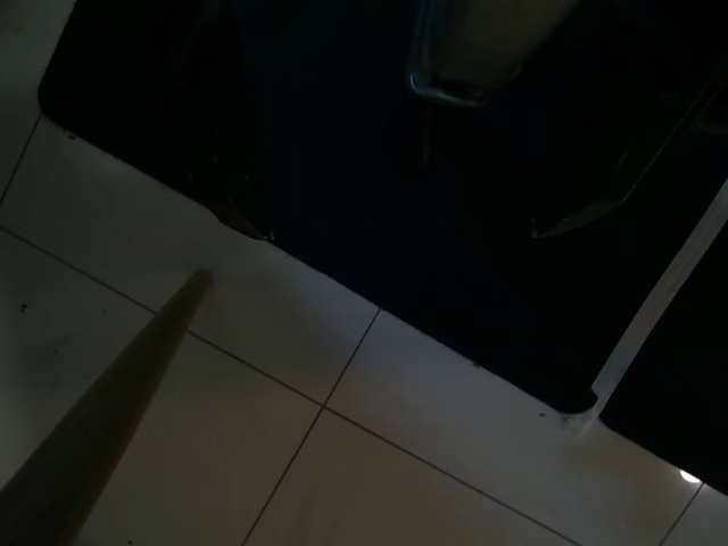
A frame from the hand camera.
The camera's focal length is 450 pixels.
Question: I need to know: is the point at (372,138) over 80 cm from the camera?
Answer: no

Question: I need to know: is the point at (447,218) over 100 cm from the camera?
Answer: no

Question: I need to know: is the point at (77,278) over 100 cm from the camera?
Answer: no

